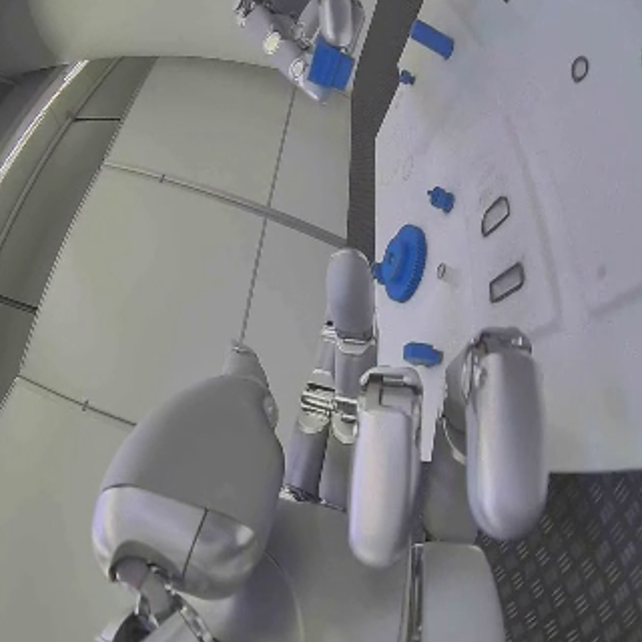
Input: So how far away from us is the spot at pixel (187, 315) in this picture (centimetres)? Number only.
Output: 104.1
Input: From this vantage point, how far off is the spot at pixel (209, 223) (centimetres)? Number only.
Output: 114.1
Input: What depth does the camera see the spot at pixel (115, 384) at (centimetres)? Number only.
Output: 88.8
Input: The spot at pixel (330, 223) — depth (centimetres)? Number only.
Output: 129.7
